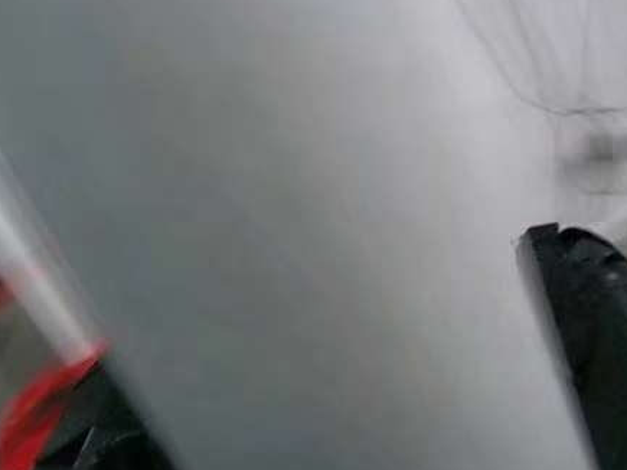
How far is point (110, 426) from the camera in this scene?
0.218ft

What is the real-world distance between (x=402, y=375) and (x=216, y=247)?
0.021 metres

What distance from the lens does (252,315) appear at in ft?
0.178

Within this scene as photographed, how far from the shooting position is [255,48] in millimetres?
48

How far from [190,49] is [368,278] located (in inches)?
0.98

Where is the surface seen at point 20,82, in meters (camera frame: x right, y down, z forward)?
(-0.024, -0.013, 0.049)

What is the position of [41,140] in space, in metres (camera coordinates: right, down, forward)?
(-0.024, -0.008, 0.051)

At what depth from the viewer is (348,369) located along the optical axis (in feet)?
0.180

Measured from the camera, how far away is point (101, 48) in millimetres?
47

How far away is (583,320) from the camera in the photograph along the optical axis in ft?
0.240

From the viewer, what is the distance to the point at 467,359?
5.7 centimetres

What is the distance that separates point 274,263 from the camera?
52 millimetres

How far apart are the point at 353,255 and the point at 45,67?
0.030 m

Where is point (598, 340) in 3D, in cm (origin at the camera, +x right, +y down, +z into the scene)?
(3.4, 1.3, 7.0)

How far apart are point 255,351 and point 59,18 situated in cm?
3.3

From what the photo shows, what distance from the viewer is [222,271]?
2.09 inches
